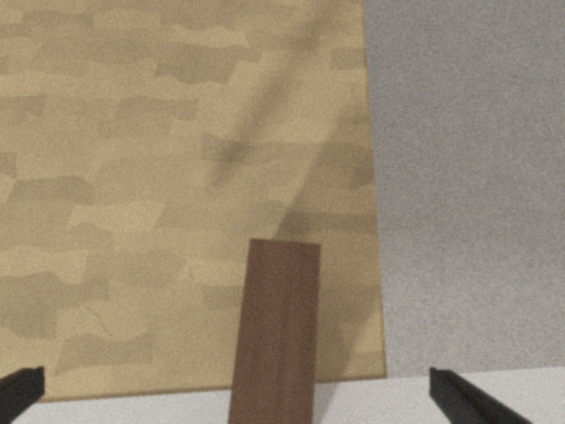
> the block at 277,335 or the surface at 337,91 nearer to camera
The block at 277,335.
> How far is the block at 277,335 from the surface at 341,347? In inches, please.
They're about 1.8 in apart.
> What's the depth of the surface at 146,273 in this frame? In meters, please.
0.168 m or so.
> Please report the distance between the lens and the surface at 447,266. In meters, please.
The depth is 1.110 m.
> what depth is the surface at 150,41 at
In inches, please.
I'd say 8.6 in.
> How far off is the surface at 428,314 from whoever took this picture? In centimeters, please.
Estimated at 105.9 cm.
